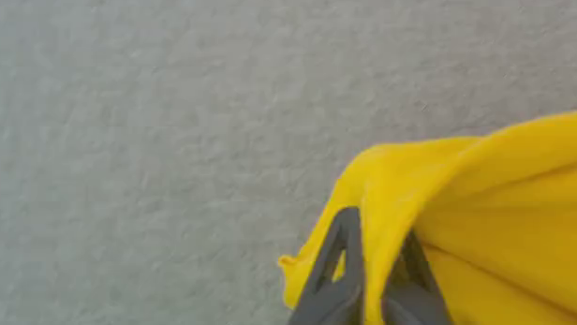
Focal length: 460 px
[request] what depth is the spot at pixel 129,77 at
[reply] It's roughly 176 mm from the lens.
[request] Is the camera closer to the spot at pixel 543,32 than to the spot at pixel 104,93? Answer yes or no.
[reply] yes
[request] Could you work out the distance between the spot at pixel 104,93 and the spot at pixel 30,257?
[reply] Straight line: 58 mm.
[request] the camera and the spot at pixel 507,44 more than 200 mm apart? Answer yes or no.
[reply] no
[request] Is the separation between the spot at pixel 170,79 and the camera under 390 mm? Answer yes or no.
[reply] yes
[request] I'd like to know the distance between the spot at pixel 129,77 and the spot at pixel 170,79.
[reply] 15 mm or so.
